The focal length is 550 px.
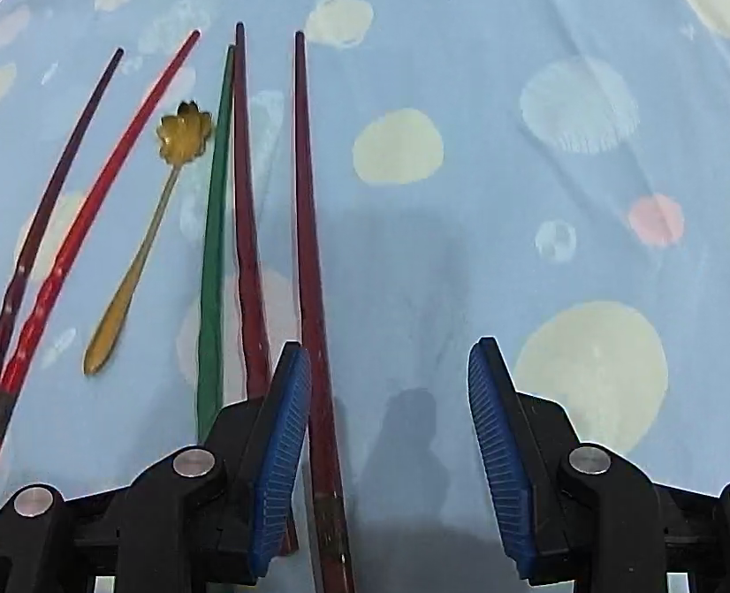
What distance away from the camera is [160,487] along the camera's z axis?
75mm

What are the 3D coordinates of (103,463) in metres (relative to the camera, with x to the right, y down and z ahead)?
(-0.085, 0.057, 0.161)

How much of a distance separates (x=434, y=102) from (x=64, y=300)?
165 mm

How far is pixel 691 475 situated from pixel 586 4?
196 millimetres

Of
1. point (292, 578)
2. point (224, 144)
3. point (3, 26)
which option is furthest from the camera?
point (3, 26)

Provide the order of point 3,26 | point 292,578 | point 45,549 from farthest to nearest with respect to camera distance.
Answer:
point 3,26, point 292,578, point 45,549

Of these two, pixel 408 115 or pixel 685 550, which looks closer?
pixel 685 550

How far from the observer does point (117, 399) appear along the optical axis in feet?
0.559

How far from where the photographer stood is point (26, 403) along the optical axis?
17.7cm

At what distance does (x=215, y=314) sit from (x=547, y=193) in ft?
0.378

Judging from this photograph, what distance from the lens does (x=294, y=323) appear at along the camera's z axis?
0.558 ft

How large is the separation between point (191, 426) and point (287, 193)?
0.088m

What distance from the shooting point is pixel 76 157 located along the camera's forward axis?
0.763 feet

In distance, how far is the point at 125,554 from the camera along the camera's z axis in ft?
0.206

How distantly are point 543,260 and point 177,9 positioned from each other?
0.252m

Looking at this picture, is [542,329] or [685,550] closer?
[685,550]

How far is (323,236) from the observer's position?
0.596ft

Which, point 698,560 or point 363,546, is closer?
point 698,560

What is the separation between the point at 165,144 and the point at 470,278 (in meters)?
0.140

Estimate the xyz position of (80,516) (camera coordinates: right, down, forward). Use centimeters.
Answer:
(-4.6, 3.7, 7.6)

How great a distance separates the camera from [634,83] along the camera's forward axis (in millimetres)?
181

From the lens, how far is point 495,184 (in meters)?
0.176

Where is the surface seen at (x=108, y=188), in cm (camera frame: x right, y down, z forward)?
(-11.2, -4.4, 21.7)
